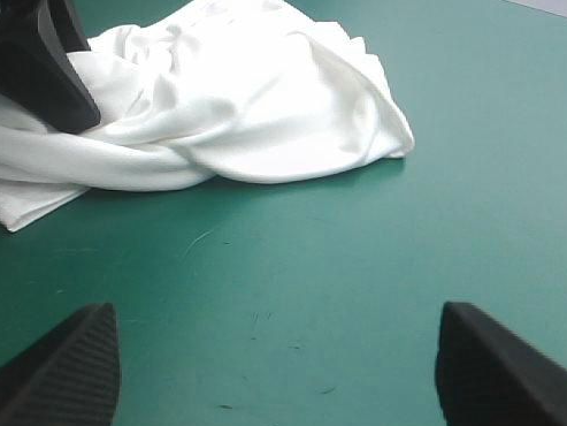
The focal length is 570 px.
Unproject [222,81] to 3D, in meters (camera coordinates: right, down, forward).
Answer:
(-0.034, -0.073, 0.313)

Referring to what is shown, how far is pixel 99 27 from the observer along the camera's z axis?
44.1 centimetres

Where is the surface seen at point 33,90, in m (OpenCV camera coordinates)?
(-0.119, -0.058, 0.267)

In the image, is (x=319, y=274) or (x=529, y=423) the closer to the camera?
(x=529, y=423)

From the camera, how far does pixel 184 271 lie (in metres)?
0.284

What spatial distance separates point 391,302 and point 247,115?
12.8cm

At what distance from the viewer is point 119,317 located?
25.9 centimetres

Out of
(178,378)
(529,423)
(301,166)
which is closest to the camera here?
(529,423)

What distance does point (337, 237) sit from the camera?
1.049ft

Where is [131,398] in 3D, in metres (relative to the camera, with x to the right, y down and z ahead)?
(-0.062, 0.075, 0.233)

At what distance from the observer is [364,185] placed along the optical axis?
1.171 ft

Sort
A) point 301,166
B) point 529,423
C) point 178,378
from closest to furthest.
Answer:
point 529,423 → point 178,378 → point 301,166

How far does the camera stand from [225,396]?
0.241 m

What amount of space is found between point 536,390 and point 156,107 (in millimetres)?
258

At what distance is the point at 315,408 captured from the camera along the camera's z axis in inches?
9.63

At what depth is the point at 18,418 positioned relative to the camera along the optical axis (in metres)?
0.079

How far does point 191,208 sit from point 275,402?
4.70 inches

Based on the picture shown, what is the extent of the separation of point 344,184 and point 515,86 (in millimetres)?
227

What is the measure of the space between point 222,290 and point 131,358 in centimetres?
5.5

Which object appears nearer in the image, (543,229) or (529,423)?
(529,423)

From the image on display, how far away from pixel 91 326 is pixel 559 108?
1.524 feet

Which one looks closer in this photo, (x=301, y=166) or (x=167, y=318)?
(x=167, y=318)

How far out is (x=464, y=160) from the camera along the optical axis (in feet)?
1.298
